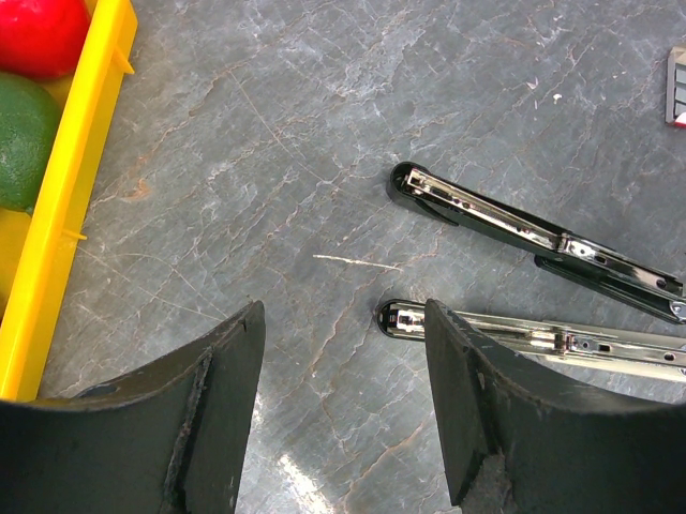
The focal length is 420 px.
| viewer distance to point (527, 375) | 8.3 cm |
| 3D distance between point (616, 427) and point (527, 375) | 3.7 cm |
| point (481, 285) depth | 33.3 cm |
